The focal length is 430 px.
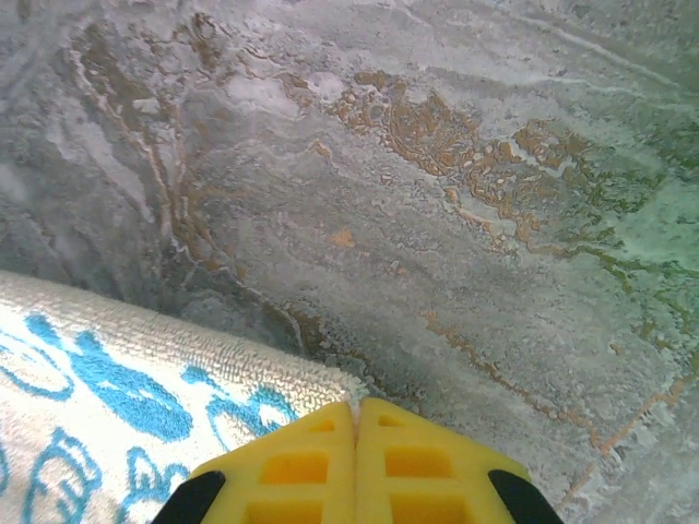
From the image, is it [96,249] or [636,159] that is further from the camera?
[96,249]

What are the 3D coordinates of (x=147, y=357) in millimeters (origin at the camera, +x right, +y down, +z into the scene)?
(-64, 30, 133)

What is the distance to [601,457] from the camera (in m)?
0.14

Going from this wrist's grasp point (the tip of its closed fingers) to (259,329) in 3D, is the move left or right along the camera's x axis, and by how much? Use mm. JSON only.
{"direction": "left", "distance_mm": 40}

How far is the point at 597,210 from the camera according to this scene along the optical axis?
14.6 cm

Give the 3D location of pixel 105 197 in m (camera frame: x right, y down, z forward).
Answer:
(-0.123, -0.033, 0.211)

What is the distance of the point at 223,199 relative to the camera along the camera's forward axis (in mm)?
191

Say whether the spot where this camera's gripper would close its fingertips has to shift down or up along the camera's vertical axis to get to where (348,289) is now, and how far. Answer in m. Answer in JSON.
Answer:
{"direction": "up", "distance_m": 0.024}

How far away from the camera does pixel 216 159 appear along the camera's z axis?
19.3 cm

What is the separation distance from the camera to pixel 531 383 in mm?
149

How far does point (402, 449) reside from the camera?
0.07 meters

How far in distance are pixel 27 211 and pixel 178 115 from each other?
0.10m

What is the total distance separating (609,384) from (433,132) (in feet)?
0.36

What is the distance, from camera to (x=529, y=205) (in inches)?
6.03

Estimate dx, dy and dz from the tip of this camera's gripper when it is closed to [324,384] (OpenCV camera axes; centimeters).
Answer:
(-0.8, -0.3, 2.1)

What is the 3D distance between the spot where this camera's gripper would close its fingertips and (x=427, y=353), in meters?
0.07

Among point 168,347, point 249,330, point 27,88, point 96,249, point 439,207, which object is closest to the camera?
point 168,347

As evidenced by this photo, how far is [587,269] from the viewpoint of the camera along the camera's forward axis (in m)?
0.15

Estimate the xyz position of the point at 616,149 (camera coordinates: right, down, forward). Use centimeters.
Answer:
(9.2, -3.9, 14.6)

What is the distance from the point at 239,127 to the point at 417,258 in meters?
0.10

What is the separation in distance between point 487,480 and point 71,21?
0.939 ft

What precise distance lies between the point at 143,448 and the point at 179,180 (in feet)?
0.39

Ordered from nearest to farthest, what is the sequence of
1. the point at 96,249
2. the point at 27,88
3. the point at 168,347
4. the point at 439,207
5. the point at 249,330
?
the point at 168,347, the point at 439,207, the point at 249,330, the point at 96,249, the point at 27,88

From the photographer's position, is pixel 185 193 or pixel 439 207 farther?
pixel 185 193

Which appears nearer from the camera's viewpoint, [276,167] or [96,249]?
[276,167]

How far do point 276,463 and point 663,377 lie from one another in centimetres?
13.2

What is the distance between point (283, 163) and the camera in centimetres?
18.3
